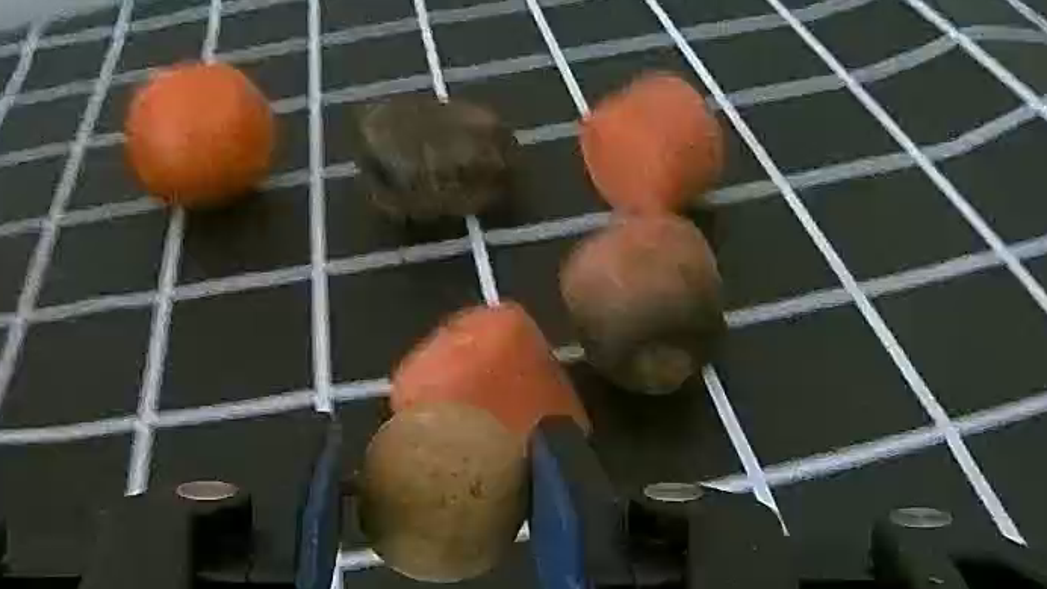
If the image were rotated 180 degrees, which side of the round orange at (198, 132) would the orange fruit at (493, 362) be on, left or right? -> left
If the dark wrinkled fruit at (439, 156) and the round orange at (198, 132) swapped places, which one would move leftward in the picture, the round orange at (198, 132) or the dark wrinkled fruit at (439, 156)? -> the dark wrinkled fruit
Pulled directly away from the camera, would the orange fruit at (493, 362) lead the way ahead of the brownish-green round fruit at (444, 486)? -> yes
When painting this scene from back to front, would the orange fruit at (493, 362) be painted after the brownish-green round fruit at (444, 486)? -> no
